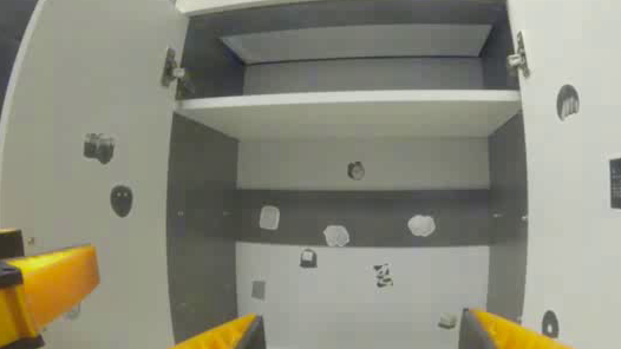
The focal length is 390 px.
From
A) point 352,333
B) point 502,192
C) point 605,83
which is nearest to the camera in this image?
point 605,83

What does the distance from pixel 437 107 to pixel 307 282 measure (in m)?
0.453

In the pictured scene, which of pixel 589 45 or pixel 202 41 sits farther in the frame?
pixel 202 41

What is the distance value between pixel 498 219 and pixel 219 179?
49.9 cm

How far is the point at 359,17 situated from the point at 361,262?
486 mm

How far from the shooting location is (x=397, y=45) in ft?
1.995

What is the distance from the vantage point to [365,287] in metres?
0.681

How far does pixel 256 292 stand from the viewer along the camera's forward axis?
2.388ft

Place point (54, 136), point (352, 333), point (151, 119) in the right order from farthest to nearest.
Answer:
point (352, 333) > point (151, 119) > point (54, 136)

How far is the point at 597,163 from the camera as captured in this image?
0.234 meters

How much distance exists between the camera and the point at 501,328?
0.117 m

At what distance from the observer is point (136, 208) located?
429mm

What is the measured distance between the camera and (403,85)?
675mm

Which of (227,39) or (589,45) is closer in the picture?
(589,45)

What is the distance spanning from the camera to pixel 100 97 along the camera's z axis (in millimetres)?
363

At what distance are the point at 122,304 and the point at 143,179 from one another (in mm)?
176

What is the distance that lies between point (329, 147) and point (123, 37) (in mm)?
453

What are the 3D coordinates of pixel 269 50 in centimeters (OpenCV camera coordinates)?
(-8.0, -25.8, 65.8)

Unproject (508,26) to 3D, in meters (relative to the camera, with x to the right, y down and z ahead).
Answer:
(0.264, -0.229, 0.425)

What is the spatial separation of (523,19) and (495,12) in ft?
0.268

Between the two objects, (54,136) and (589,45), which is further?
(54,136)

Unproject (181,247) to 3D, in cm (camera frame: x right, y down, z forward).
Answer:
(-19.4, 12.2, 53.0)

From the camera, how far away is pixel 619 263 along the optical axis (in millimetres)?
196
